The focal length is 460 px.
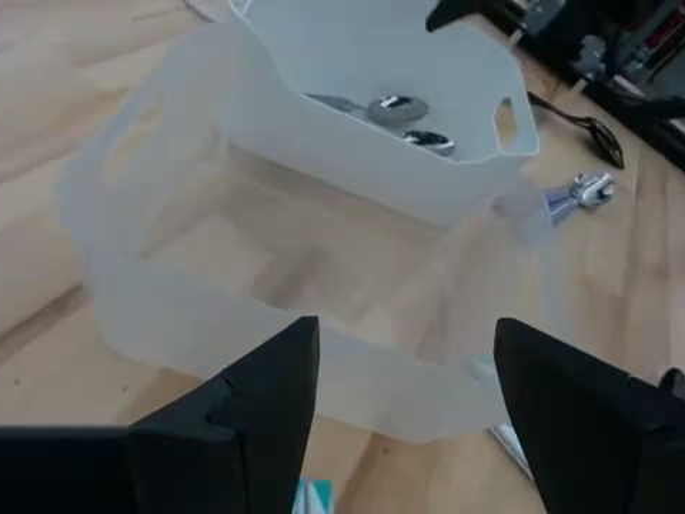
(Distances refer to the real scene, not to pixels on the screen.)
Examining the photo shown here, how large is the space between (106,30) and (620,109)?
606 millimetres

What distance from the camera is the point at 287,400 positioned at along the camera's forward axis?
0.08m

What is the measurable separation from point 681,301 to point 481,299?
0.24 m

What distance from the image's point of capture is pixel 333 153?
0.929 ft

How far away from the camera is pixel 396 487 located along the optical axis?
0.21 metres

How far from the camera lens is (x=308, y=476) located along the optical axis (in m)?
0.20

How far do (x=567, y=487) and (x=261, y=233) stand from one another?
20.9 centimetres

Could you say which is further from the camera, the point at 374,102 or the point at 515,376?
the point at 374,102

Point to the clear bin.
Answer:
(270,287)

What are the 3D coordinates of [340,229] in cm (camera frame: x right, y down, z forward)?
(-0.1, -1.7, 28.5)

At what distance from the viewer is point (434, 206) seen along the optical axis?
0.31 meters

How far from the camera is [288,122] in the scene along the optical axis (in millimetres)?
270

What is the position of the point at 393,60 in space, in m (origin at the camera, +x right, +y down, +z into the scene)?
(0.041, -0.156, 0.367)

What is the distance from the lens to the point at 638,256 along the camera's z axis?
0.42 metres

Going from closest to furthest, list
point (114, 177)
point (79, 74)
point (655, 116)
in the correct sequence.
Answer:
point (114, 177) → point (79, 74) → point (655, 116)

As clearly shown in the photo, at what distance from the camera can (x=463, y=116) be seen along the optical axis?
381 mm
